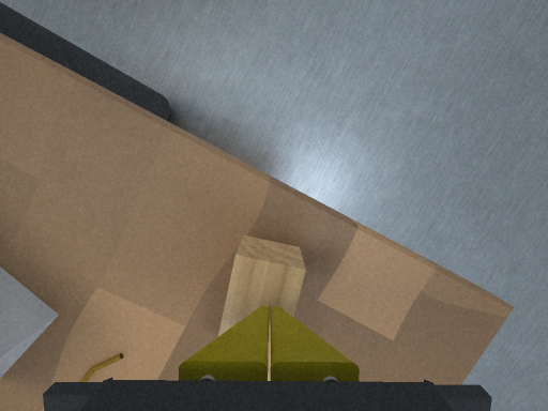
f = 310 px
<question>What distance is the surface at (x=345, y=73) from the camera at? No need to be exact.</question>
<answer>It's roughly 34 inches from the lens.</answer>
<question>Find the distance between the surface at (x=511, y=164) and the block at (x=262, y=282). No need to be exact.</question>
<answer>Looks like 41 inches.</answer>
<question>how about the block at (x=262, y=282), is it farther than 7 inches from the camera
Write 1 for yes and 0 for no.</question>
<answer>0</answer>
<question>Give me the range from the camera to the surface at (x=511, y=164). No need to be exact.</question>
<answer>About 36 inches from the camera.</answer>
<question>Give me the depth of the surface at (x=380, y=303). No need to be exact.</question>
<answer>7 inches or so.</answer>
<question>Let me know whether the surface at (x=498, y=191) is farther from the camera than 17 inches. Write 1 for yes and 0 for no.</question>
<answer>1</answer>
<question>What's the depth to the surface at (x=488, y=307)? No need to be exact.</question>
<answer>Around 7 inches.</answer>
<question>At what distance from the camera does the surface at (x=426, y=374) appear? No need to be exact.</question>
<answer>The surface at (x=426, y=374) sits about 7 inches away.</answer>
